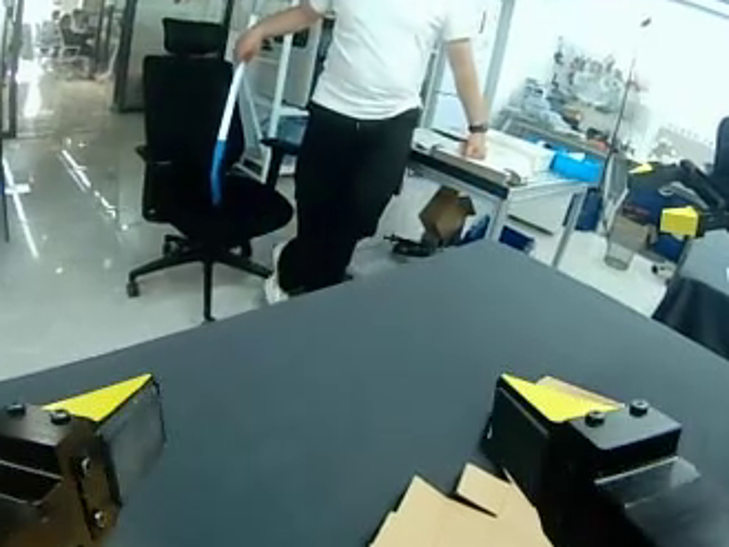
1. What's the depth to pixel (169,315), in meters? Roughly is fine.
About 1.64 m.
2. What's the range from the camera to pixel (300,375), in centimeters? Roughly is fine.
About 47 cm.
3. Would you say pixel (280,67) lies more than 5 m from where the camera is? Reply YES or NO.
NO.
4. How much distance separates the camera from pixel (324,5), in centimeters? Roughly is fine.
About 138 cm.
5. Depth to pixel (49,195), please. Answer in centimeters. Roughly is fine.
About 224 cm.
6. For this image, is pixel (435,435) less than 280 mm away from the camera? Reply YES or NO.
NO.
